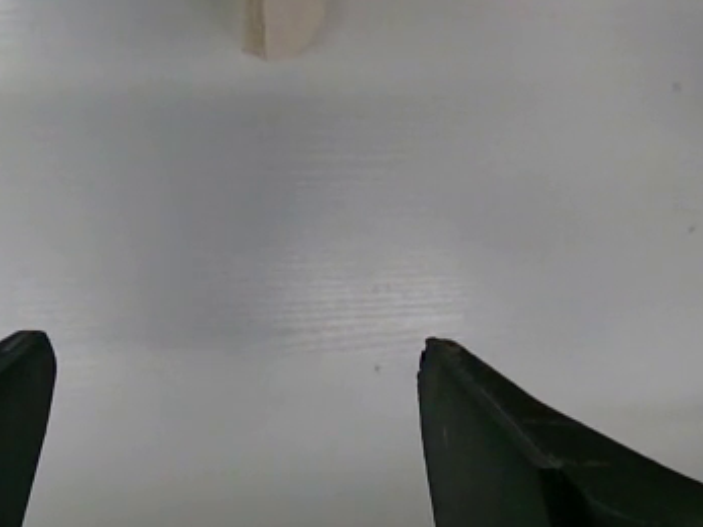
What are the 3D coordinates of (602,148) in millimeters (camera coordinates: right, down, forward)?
(98, -45, 325)

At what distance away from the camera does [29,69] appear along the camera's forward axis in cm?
24.1

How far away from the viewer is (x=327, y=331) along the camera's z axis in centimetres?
30.8

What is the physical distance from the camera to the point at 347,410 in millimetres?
324

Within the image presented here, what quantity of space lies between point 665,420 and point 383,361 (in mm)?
150

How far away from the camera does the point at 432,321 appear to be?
32.4 cm

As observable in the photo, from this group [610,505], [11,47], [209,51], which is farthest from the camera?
[209,51]

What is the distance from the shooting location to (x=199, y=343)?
291 millimetres

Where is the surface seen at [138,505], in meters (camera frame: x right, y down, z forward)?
(-0.083, 0.095, 0.305)

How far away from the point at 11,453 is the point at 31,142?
15.4 centimetres

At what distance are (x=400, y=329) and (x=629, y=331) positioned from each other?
0.11m

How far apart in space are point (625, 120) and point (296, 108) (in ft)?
0.44

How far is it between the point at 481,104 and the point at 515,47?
2.3cm

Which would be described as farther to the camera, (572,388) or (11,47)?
(572,388)

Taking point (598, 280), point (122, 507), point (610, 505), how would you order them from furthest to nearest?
point (598, 280) → point (122, 507) → point (610, 505)

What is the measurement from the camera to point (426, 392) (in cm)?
14.1

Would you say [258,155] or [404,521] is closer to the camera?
[258,155]

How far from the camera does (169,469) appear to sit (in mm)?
304

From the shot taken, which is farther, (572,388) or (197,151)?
(572,388)

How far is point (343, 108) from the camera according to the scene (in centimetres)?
28.2

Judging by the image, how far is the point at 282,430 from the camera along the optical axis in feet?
1.04

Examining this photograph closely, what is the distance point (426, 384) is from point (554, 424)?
0.133 feet

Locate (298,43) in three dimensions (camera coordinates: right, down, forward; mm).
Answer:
(-16, -67, 244)
